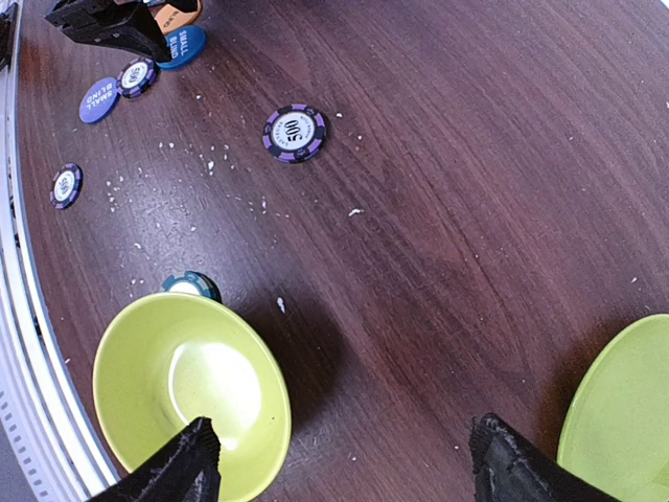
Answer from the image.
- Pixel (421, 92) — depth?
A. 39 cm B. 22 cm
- B. 22 cm
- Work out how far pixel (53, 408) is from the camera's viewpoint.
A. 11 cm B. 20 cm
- B. 20 cm
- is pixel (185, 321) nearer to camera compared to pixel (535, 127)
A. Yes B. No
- A. Yes
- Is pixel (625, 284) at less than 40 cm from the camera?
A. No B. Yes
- B. Yes
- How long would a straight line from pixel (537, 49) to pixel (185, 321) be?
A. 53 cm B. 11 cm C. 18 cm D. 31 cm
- D. 31 cm
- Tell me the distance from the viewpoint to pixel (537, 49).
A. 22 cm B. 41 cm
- A. 22 cm
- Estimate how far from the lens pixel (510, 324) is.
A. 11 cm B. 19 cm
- B. 19 cm
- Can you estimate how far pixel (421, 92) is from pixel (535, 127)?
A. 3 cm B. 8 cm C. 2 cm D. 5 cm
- B. 8 cm
